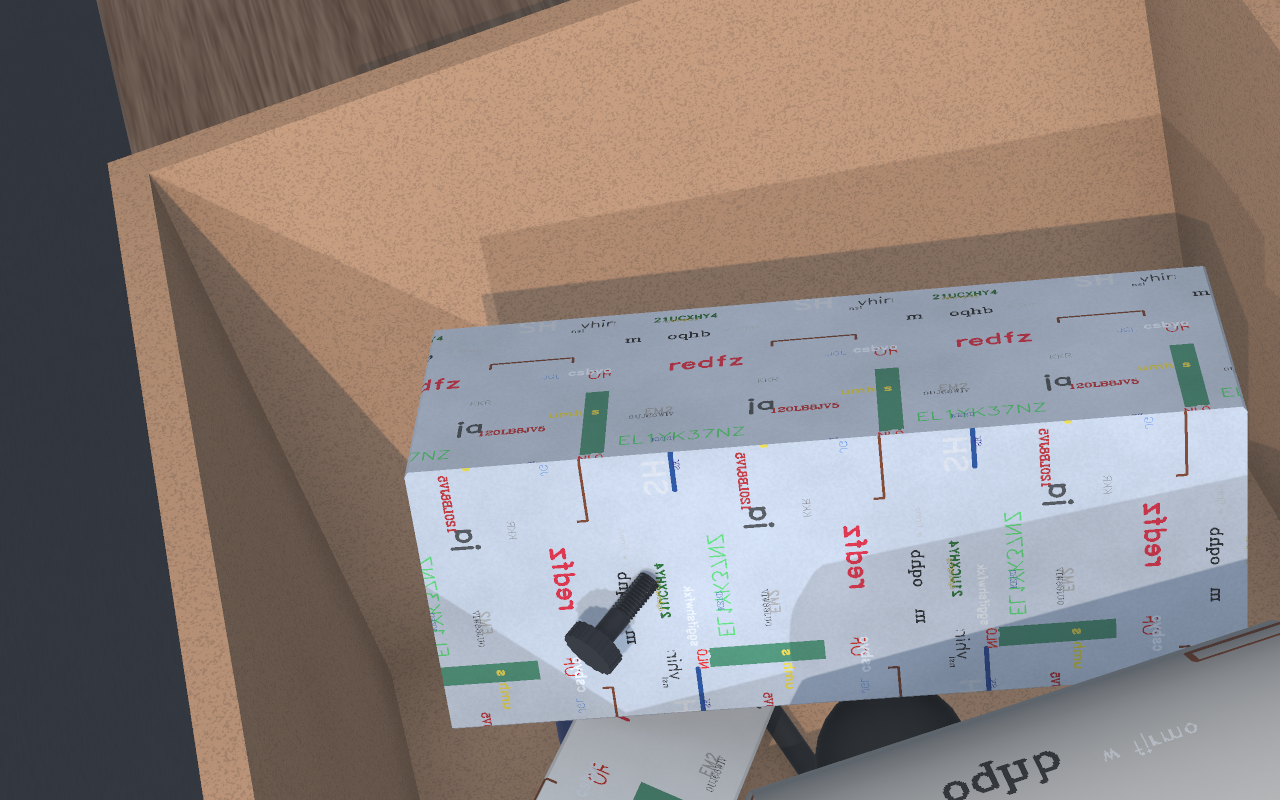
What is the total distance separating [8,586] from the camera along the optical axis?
6.963 ft

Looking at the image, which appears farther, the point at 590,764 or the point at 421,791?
the point at 421,791

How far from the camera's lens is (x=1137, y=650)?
0.68 m

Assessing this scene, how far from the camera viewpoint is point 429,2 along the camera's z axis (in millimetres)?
1158

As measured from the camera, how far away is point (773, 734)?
827 millimetres

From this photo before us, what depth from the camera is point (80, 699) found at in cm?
201.8

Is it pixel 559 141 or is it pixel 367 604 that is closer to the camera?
pixel 559 141

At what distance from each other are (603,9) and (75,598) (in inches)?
56.61

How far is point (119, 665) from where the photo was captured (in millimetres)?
2033

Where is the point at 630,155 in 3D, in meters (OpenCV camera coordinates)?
(-0.003, -0.069, 0.776)

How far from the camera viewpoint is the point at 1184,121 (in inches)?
30.94

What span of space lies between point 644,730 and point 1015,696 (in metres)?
0.16

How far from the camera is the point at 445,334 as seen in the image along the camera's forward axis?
0.72 meters

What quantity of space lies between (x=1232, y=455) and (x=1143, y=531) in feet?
0.10

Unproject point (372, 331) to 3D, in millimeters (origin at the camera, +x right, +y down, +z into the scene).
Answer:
(-78, -20, 796)

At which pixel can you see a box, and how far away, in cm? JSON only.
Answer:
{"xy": [832, 496], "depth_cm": 66.3}

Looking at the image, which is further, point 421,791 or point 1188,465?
point 421,791

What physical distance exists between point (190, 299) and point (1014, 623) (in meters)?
0.24
